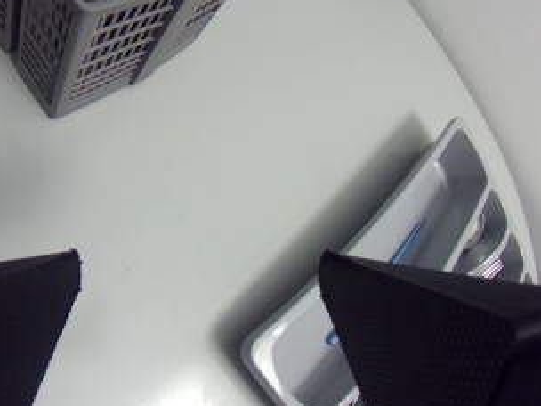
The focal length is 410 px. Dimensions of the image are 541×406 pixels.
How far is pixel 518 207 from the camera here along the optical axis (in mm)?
617

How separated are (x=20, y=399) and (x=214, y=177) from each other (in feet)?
0.765

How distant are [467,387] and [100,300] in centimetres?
21.6

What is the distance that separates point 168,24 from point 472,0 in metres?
0.560

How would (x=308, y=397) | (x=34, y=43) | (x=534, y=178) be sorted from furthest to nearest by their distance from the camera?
(x=534, y=178) → (x=308, y=397) → (x=34, y=43)

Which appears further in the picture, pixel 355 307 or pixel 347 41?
pixel 347 41

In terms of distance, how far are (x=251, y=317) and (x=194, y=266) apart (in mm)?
56

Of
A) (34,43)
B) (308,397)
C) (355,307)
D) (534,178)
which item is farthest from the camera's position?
(534,178)

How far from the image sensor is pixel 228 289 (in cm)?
27.4

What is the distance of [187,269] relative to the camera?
262mm

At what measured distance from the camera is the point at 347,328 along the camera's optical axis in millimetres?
97

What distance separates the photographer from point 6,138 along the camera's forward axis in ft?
0.692

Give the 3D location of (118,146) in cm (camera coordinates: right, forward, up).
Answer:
(-10.1, 25.5, 3.7)

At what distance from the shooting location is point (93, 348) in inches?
8.40

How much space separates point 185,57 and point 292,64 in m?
0.113

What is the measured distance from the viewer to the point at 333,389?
0.277 m

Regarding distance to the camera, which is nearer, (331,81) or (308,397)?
(308,397)

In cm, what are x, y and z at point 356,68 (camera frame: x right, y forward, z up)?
(10.1, 43.4, 14.8)

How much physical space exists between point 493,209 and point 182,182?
0.378m

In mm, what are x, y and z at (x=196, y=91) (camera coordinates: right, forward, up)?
(-56, 302, 86)

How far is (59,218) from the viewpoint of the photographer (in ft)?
0.725

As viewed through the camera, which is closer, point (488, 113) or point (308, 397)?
point (308, 397)

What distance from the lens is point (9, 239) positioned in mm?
200
